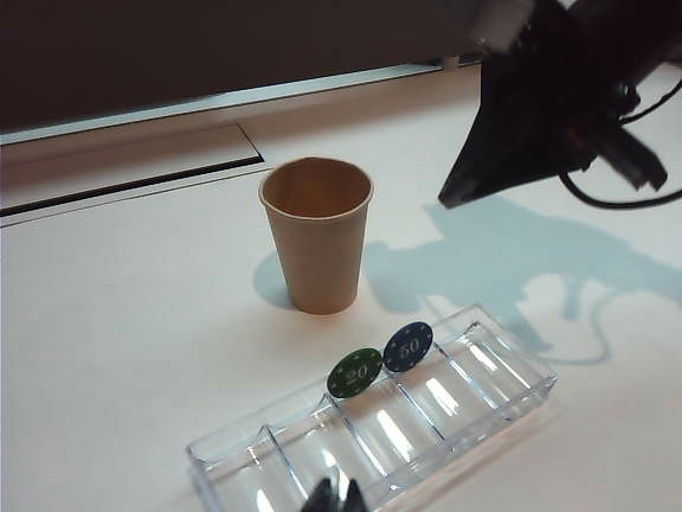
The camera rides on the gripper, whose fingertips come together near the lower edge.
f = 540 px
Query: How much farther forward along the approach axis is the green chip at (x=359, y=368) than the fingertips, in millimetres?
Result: Roughly 190mm.
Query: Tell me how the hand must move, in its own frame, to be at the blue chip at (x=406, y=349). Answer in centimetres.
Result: The TCP reaches the blue chip at (x=406, y=349) after a tool-frame translation of 1.8cm right, 11.8cm down and 21.0cm forward.
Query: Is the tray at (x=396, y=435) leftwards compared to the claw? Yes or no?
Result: No
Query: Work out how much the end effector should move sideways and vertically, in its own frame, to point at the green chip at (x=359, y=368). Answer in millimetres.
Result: It's 10mm left and 117mm down in the gripper's frame.
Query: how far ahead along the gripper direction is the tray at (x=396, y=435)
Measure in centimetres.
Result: It's 16.7cm.
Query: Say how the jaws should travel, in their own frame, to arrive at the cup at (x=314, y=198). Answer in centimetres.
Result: In the end effector's own frame, reaching the cup at (x=314, y=198) takes a move of 4.7cm left, 5.3cm down and 30.4cm forward.
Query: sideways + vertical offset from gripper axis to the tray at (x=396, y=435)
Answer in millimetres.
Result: The sideways and vertical offset from the gripper's axis to the tray at (x=396, y=435) is 12mm right and 148mm down.
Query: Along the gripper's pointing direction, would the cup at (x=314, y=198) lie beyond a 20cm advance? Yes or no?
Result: Yes
